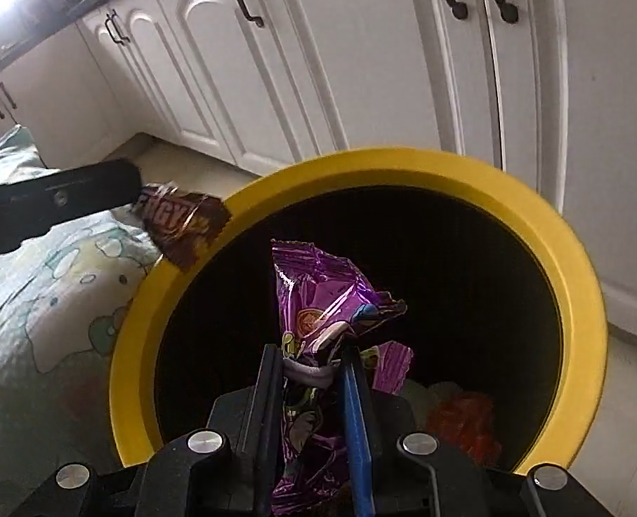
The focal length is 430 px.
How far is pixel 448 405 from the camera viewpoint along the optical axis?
29.6 cm

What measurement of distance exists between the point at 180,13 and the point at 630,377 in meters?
1.145

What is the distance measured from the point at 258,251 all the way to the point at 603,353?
23.9 centimetres

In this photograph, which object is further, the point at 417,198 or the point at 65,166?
the point at 65,166

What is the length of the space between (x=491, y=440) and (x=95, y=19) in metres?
1.618

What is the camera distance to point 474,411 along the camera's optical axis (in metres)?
0.286

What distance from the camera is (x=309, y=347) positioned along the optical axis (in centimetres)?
12.4

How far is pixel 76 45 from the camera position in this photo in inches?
54.46

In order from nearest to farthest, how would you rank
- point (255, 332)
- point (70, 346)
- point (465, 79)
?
point (70, 346) < point (255, 332) < point (465, 79)

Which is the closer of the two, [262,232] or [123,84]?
[262,232]

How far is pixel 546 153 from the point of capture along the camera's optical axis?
0.467 m

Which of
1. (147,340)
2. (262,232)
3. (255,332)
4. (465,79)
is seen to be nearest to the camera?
(147,340)

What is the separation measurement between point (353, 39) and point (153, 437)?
56.5 cm

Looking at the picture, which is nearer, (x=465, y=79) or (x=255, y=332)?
(x=255, y=332)

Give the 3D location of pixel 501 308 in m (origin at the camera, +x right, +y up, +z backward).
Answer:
(0.121, -0.033, -0.266)

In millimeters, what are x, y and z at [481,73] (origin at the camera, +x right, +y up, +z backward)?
(197, 223, -460)

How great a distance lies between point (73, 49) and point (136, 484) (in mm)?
1844

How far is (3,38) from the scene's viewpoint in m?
1.472

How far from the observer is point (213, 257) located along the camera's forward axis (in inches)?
11.78

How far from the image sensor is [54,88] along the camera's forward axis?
1.394m

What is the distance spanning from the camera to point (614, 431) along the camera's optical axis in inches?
19.86

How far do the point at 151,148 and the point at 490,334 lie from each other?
174.7 cm

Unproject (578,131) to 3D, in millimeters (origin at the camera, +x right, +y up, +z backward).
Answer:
(295, 143, -410)
